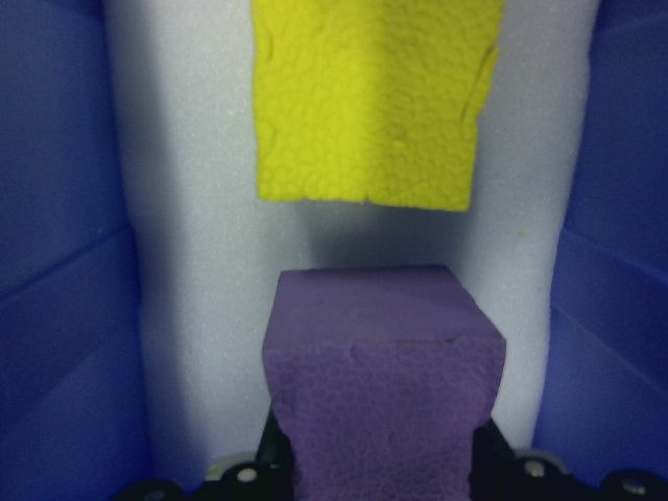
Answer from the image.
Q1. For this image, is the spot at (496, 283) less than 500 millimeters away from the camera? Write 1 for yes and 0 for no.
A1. 1

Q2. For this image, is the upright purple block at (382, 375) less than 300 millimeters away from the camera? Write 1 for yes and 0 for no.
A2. 1

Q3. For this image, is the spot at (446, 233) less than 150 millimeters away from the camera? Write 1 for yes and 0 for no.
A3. 0

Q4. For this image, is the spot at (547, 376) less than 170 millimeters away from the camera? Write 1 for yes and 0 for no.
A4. 0

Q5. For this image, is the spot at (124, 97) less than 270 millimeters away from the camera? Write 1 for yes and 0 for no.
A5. 1

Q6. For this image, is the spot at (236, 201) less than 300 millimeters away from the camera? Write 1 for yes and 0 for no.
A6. 1

